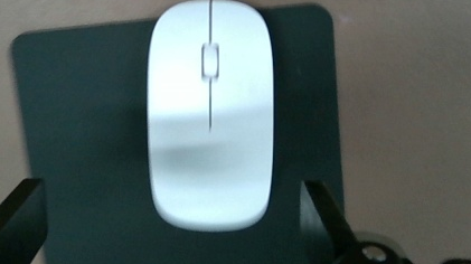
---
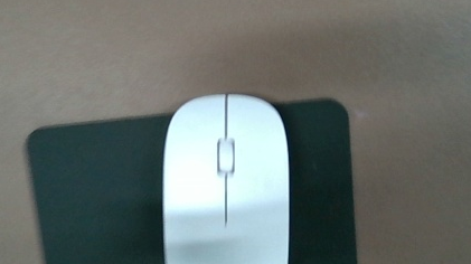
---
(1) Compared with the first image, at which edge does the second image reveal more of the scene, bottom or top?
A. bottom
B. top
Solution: B.
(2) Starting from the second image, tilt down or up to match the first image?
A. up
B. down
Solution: B.
